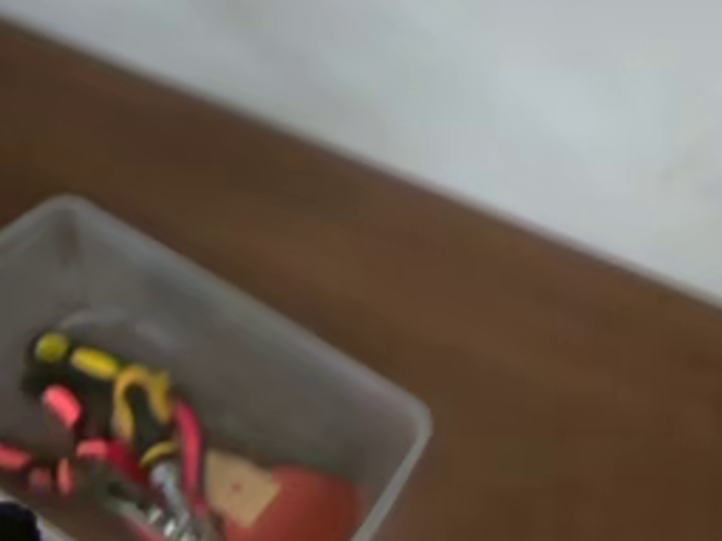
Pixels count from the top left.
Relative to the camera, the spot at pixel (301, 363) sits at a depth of 64.2 centimetres.
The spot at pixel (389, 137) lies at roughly 83.3 centimetres from the camera.
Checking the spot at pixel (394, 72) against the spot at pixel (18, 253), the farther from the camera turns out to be the spot at pixel (394, 72).
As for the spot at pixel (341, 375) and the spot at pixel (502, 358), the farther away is the spot at pixel (502, 358).
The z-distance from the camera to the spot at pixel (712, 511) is 67.5 centimetres.
